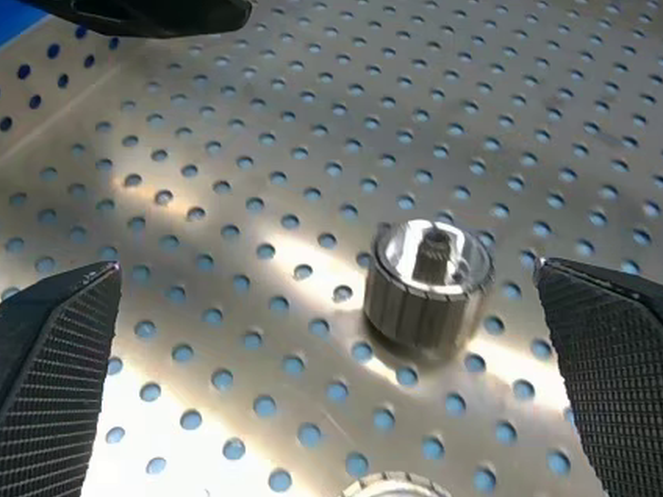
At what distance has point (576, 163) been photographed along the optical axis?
0.870ft

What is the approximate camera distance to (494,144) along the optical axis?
0.270m

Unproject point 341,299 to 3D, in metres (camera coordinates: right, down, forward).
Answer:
(0.003, 0.017, 0.217)

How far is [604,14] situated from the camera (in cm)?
33.2

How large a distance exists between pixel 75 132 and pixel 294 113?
95 mm

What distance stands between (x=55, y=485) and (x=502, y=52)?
11.43 inches

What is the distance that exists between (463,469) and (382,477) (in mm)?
28

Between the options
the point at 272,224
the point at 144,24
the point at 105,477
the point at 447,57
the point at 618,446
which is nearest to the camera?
the point at 618,446

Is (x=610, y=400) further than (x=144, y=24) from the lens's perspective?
No

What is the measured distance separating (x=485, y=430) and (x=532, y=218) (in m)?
0.090

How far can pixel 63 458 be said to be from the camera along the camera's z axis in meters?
0.074

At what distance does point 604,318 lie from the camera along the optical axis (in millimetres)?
90

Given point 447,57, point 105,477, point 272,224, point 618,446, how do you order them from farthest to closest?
point 447,57
point 272,224
point 105,477
point 618,446

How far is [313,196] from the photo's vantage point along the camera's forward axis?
246 mm

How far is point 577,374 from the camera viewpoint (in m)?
0.097

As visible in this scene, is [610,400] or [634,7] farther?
[634,7]

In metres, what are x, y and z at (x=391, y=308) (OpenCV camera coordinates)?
(0.018, 0.018, 0.192)

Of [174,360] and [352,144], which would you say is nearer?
[174,360]

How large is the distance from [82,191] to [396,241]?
0.414ft

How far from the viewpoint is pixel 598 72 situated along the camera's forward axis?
302 millimetres

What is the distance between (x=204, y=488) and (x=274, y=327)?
5.5 centimetres

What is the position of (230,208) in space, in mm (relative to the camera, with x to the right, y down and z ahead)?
(-39, -15, 235)

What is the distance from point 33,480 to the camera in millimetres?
65
